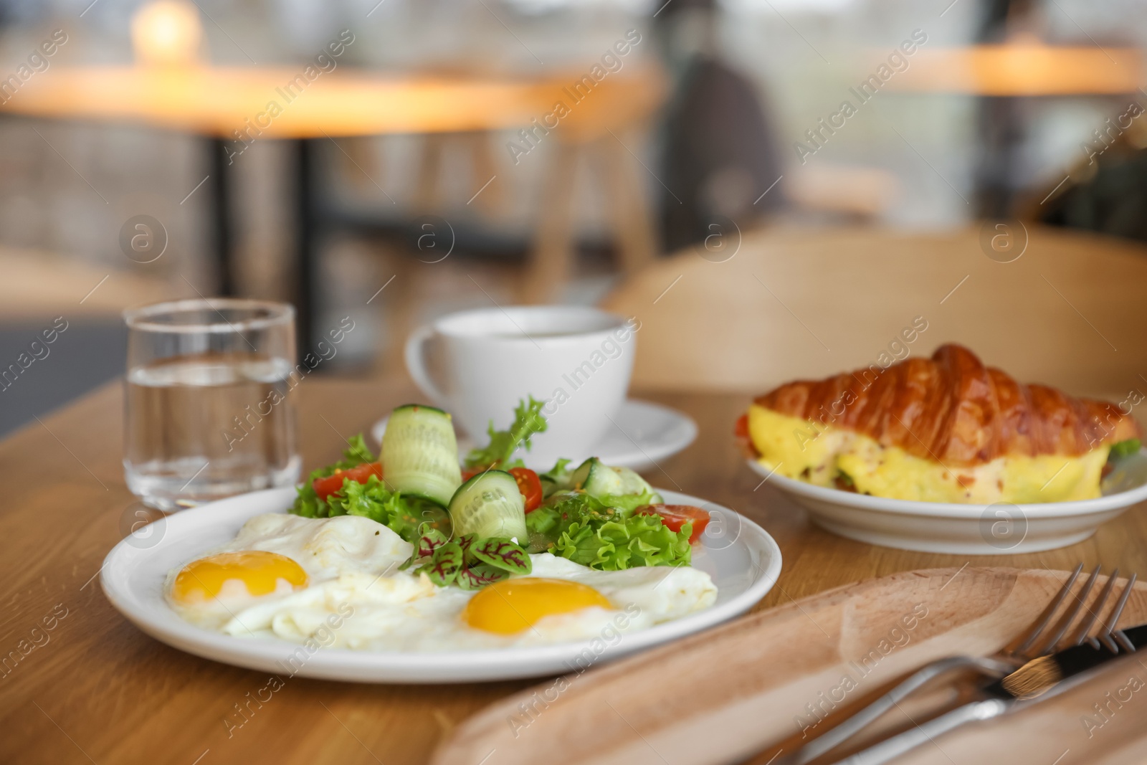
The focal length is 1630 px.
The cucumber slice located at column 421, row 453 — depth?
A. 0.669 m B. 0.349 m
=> A.
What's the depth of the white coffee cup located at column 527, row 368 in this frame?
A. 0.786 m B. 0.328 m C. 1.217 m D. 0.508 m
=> A.
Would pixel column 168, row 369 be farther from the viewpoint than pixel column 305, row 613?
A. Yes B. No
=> A.
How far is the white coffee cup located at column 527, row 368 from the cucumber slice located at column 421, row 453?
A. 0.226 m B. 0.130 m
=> B.
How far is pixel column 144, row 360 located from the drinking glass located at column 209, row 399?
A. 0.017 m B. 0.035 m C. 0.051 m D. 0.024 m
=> B.
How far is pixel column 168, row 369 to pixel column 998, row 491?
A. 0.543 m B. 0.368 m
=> B.
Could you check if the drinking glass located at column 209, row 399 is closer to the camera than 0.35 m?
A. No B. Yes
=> A.
